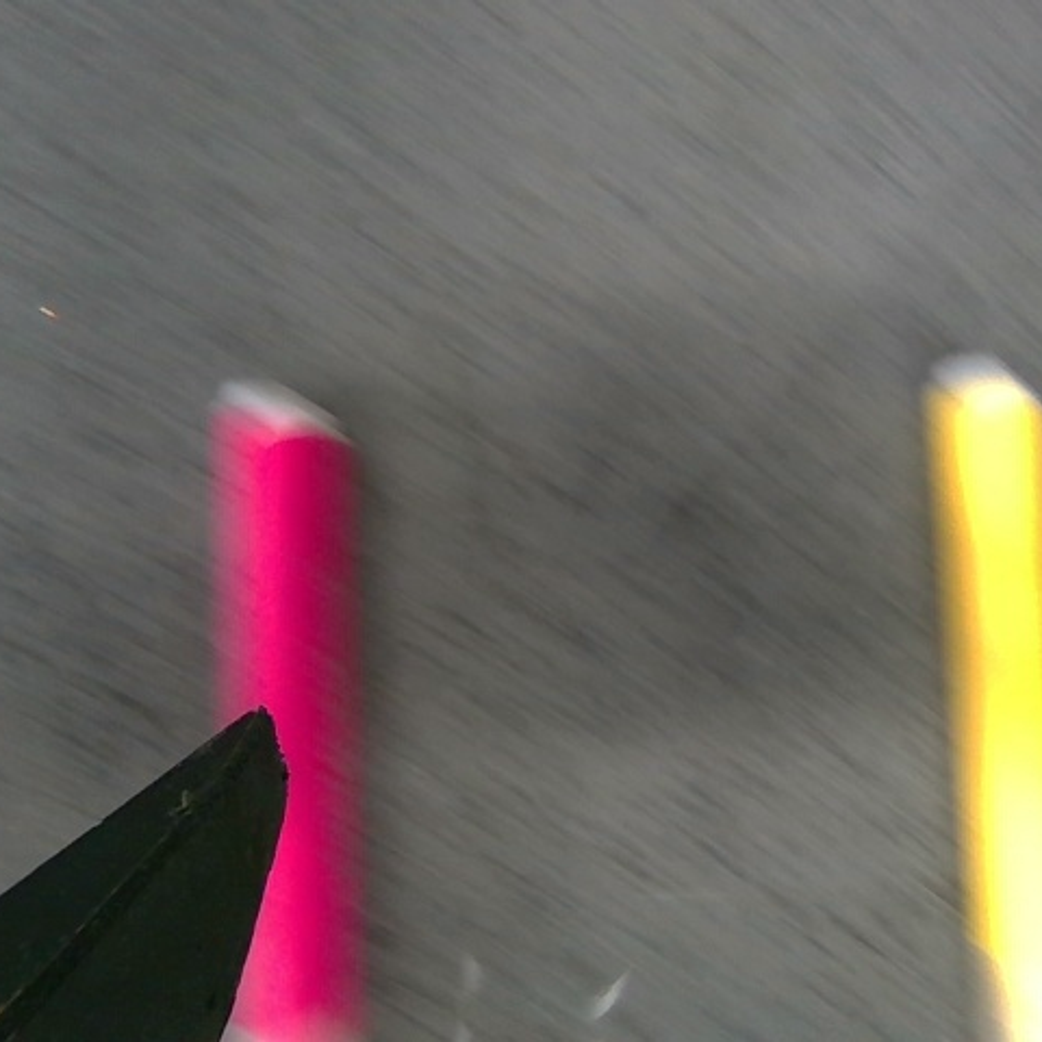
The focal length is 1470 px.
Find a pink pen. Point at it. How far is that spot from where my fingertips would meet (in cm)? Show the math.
Where the fingertips would meet: pixel (698, 854), depth: about 10.0 cm
Pink pen: pixel (289, 654), depth: about 24.5 cm
Forward = object depth - fingertip depth = 24.5 - 10.0 = 14.5 cm
Right of the fingertips: about -5.7 cm
Down from the fingertips: about -0.1 cm
Straight-line distance = sqrt(forward^2 + right^2 + down^2) = sqrt(14.5^2 + (-5.7)^2 + (-0.1)^2) = 15.6 cm
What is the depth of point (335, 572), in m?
0.249
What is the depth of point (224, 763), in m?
0.095
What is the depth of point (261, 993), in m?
0.233
